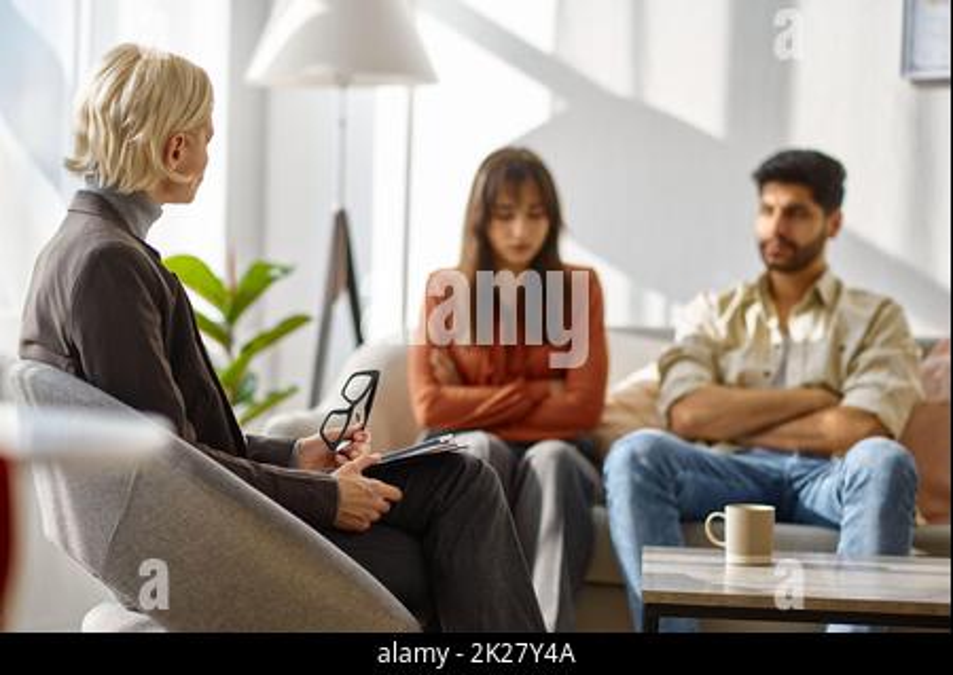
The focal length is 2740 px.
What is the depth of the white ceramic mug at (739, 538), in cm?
460.8
